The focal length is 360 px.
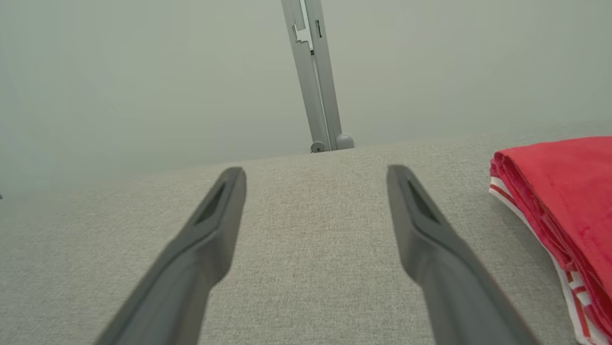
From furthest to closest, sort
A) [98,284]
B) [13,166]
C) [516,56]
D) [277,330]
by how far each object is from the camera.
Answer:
[13,166] → [516,56] → [98,284] → [277,330]

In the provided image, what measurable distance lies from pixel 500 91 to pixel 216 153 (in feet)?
1.86

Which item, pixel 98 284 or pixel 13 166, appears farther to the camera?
pixel 13 166

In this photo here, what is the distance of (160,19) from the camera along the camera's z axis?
636 millimetres

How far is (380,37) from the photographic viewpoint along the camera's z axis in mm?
597

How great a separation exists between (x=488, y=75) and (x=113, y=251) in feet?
2.02

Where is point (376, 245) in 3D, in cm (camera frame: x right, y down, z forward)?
(5.8, 6.1, 30.0)

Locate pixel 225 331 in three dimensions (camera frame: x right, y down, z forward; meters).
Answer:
(-0.058, 0.113, 0.259)

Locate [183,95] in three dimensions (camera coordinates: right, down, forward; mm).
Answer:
(-249, -156, 711)

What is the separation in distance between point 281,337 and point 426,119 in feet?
1.71

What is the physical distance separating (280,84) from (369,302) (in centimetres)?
49.4

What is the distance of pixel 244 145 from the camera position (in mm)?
751

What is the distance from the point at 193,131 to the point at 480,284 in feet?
2.44

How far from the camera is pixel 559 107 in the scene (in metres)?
0.60

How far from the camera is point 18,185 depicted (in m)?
0.95

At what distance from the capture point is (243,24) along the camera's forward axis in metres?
0.62

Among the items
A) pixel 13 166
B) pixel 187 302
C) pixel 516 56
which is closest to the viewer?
pixel 187 302

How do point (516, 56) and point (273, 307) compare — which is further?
point (516, 56)

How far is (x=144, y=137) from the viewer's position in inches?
30.88

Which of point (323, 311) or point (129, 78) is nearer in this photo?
point (323, 311)

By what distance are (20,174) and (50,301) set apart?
806mm

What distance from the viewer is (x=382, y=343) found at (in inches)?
9.13

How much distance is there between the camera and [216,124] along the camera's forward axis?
73.4 centimetres
